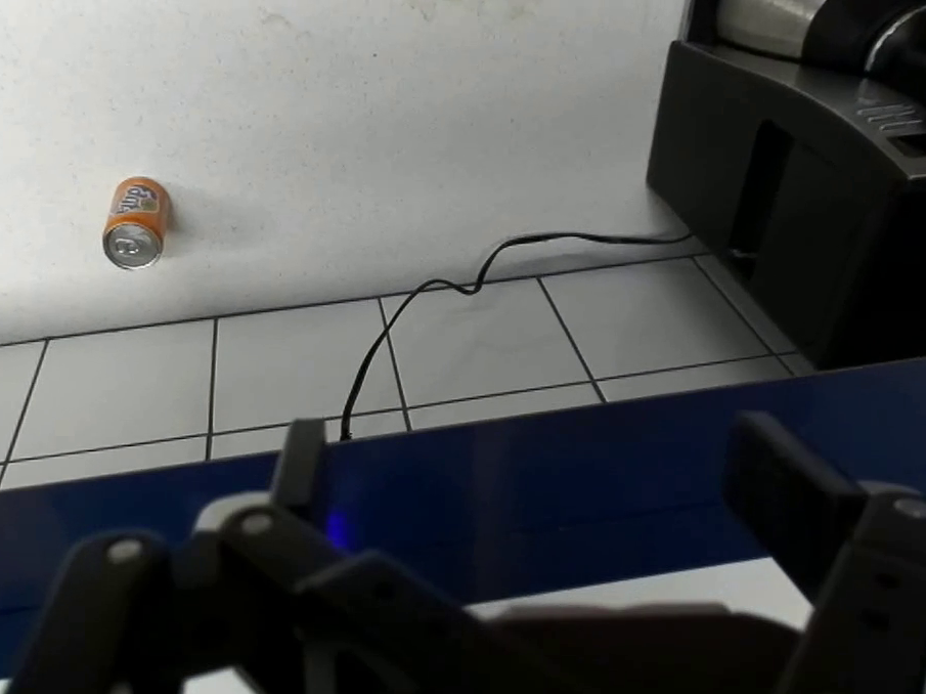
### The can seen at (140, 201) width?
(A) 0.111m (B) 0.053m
B

